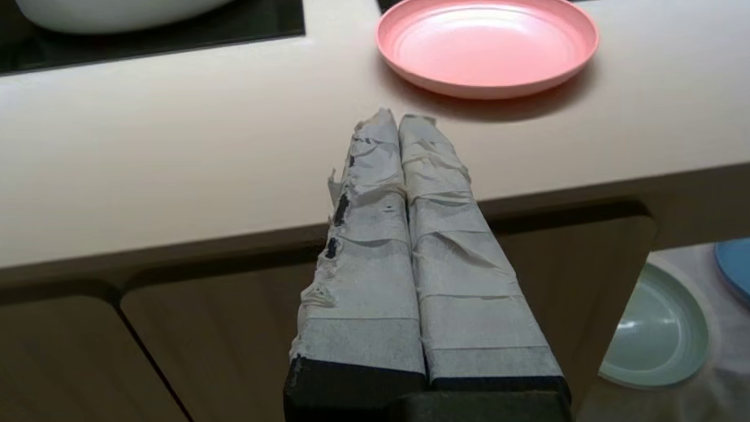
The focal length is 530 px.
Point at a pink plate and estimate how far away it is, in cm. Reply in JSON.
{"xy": [477, 41], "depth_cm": 51.0}
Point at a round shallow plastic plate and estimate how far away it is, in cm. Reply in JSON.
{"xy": [661, 339], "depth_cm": 70.0}
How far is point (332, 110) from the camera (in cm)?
45.0
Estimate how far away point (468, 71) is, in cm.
47.0
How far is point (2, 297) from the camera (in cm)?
36.0
